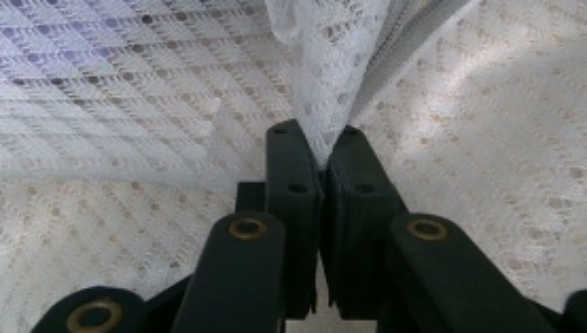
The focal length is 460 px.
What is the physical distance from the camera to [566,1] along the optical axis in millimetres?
129

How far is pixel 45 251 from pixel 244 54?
0.07 meters

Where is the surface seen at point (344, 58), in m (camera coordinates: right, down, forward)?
(0.010, -0.022, 0.093)

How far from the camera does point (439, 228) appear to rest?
7.3 centimetres

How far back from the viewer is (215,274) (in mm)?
62

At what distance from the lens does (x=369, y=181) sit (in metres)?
0.08

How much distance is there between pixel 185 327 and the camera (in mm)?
53

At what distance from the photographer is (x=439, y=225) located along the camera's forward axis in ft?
0.24

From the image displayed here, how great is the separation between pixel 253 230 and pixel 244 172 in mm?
44

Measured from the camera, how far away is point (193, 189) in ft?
0.39

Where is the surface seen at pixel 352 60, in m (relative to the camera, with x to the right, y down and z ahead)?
(0.012, -0.021, 0.093)

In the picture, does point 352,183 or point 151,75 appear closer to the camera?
point 352,183

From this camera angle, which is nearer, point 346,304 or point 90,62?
point 346,304

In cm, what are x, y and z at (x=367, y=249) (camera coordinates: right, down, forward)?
(1.3, 1.4, 8.0)

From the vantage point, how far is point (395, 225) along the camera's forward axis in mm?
73

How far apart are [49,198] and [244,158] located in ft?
0.16

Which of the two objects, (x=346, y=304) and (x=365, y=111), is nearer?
(x=346, y=304)

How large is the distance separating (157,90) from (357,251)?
0.08m

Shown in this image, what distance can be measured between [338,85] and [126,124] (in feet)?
0.21

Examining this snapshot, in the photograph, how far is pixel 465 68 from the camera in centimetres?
11.6
